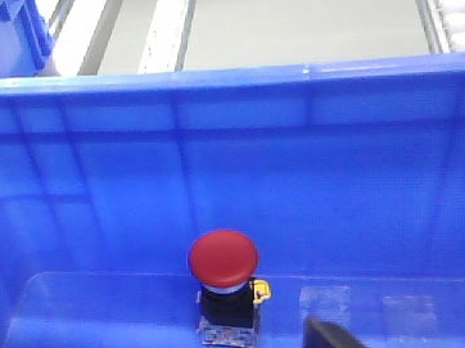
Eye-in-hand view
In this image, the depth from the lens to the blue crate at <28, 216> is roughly 40.7 cm.
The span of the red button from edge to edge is 3.7 cm.
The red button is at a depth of 33.7 cm.
